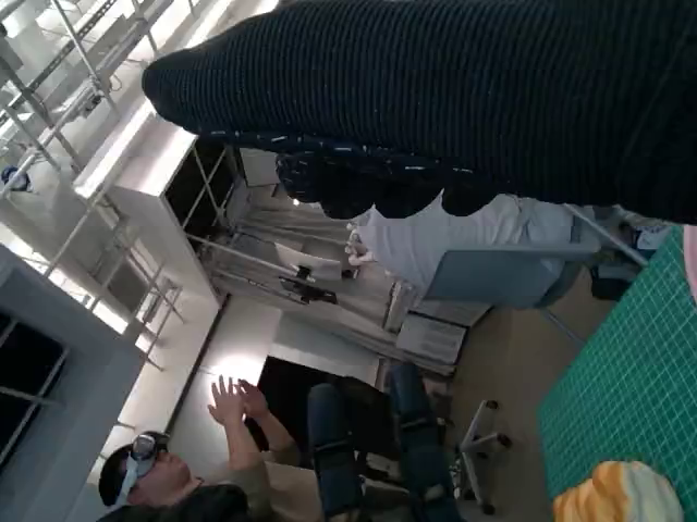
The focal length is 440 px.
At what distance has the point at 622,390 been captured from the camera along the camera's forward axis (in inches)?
18.64

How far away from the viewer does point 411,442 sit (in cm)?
16.0

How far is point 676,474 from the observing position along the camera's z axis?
14.81 inches

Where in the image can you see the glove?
(457, 98)

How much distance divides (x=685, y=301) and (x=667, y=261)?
60 mm

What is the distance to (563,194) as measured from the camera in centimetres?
6.9

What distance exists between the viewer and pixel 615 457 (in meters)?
0.453

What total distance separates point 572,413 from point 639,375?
12.5 cm

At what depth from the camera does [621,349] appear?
1.615ft

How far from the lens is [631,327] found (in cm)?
48.8

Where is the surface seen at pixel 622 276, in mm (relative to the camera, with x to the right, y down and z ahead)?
(860, 54, 1363)

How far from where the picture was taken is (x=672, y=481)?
0.379m

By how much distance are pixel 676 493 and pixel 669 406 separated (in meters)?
0.072

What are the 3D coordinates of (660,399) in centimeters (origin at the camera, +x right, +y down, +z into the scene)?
(29.8, 13.4, 41.5)

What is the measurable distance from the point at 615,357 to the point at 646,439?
103mm
